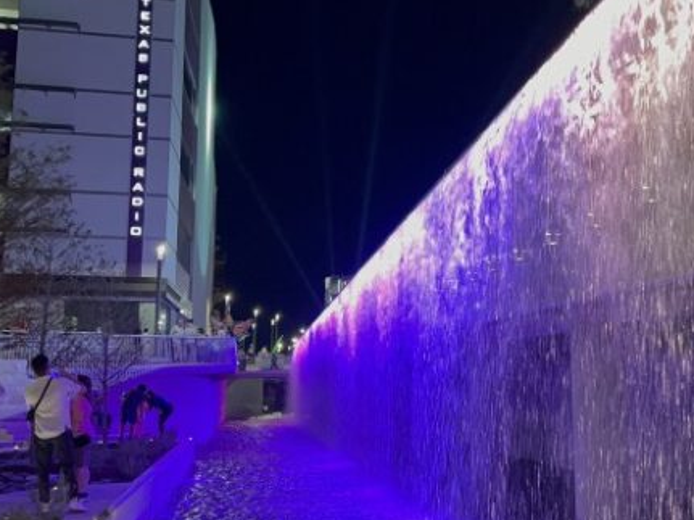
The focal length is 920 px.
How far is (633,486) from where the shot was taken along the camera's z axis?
7817 millimetres

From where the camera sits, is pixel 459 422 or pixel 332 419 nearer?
pixel 459 422

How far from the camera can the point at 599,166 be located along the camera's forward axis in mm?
7251

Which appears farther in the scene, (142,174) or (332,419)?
(142,174)

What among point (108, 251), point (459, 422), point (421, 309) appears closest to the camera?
point (459, 422)

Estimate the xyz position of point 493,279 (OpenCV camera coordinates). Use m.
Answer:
(1.60, 0.21, 9.92)

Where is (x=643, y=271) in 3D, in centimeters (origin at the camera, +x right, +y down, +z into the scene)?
(225, 9, 680)

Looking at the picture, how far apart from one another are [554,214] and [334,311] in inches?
874

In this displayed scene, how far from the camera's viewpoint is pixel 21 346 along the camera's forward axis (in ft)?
89.3

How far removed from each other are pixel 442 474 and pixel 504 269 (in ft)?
11.9

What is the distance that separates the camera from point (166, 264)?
167 feet

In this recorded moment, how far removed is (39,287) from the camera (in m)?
16.0

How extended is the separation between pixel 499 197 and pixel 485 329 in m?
1.60

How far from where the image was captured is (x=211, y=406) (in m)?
42.0

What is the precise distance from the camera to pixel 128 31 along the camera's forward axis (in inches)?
1989

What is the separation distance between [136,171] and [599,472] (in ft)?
142

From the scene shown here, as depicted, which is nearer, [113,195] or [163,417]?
[163,417]

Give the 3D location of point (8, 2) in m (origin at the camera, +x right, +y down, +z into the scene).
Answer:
(-17.64, -13.54, 49.79)

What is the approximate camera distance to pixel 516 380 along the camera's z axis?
33.0 ft

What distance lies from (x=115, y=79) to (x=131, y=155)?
425cm

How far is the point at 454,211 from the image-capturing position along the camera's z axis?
38.2ft

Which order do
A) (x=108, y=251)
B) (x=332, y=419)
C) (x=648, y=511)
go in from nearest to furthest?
(x=648, y=511), (x=332, y=419), (x=108, y=251)

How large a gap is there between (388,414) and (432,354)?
14.6ft
